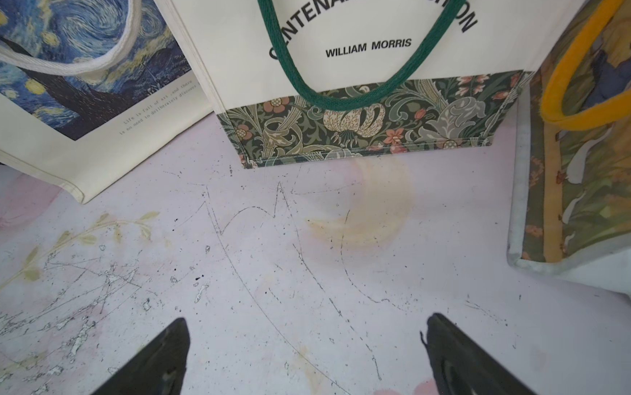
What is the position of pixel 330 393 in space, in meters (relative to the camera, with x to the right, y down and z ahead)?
(0.014, 0.172, 0.236)

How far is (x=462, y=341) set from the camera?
81 millimetres

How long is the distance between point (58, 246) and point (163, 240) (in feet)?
0.516

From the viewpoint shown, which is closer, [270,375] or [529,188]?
[270,375]

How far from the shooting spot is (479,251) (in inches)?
10.96

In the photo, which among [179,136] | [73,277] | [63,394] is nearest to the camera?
[63,394]

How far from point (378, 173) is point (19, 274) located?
0.500 meters

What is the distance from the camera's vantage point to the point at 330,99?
0.778 ft

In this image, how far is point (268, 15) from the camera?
183 mm

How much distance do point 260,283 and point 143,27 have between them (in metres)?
0.310

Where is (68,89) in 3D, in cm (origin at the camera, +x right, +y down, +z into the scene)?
(-28.5, -11.6, 26.4)

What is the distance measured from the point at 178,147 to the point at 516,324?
0.477 metres

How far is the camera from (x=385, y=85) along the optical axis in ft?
0.748

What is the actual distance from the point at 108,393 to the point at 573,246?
1.079 ft

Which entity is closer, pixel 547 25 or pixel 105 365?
pixel 547 25

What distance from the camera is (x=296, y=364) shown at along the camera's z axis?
247mm

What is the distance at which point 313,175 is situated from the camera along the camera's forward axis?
0.337 m

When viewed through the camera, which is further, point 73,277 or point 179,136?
point 179,136

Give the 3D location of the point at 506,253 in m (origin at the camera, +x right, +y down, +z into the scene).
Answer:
(0.207, 0.056, 0.275)

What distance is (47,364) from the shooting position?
0.263m

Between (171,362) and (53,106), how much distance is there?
0.349 meters

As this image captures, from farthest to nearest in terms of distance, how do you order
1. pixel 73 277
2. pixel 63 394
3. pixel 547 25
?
1. pixel 73 277
2. pixel 63 394
3. pixel 547 25

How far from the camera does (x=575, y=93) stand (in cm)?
27.7
